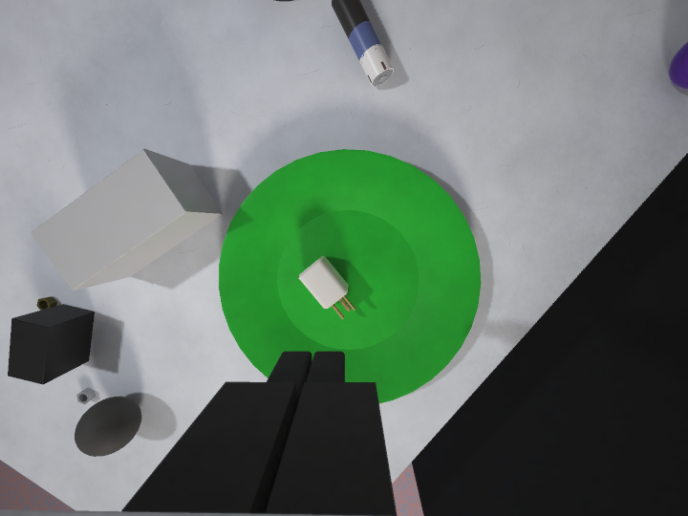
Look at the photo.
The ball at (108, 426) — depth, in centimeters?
25.2 cm.
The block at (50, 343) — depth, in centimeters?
24.5 cm.
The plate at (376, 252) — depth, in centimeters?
25.9 cm.
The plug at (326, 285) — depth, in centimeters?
23.7 cm.
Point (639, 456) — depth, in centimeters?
41.4 cm.
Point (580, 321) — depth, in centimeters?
63.7 cm.
